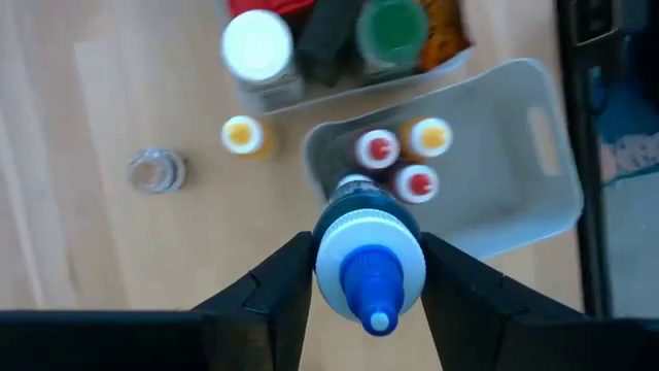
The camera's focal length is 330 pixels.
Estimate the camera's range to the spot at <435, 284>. Relative to the camera, the spot at <435, 284> sits at a depth of 8.8cm.
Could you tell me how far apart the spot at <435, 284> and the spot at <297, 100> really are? distance from the spot at <435, 284> to the spot at <297, 100> is roughly 25.9cm
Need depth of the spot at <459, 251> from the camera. The distance from the camera to the spot at <459, 251> is 8.9cm.
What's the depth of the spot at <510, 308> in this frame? The distance between the lens and the spot at <510, 308> is 6.0cm.
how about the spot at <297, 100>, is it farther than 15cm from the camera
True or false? true
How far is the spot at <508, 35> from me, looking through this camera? Measured from the camera, the spot at <508, 35> is 33.0cm away.
